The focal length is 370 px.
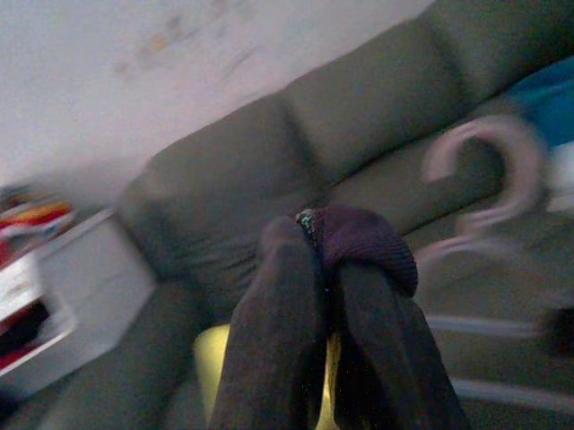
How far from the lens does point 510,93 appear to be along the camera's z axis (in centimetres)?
90.9

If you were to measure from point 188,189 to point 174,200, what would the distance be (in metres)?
0.056

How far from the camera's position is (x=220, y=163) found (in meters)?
1.016

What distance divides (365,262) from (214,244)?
98.8cm

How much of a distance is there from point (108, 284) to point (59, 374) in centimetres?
23.8

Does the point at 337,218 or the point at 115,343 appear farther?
the point at 115,343

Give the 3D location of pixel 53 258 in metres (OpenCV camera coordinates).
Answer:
(-0.550, 0.103, 0.831)

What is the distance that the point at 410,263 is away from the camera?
7.1cm

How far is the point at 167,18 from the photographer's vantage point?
112.2cm

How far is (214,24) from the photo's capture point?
1138 millimetres

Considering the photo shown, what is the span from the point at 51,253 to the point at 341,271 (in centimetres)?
95.1

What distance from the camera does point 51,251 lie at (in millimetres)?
833

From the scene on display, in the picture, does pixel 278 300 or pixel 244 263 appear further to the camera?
pixel 244 263

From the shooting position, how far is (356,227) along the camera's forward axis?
3.05 inches

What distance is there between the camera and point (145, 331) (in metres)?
0.918

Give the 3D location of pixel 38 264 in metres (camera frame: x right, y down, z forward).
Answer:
(-0.555, 0.112, 0.787)

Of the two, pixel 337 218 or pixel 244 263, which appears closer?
pixel 337 218

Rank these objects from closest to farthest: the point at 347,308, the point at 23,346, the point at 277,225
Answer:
the point at 347,308 < the point at 277,225 < the point at 23,346

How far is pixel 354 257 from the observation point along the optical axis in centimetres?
7.1

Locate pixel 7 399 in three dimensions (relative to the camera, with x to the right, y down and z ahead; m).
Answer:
(-0.705, 0.461, 0.895)

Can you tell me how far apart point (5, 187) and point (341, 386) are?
148.8 centimetres

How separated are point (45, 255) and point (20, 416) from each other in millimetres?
391

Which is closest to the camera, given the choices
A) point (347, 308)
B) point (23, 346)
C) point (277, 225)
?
point (347, 308)
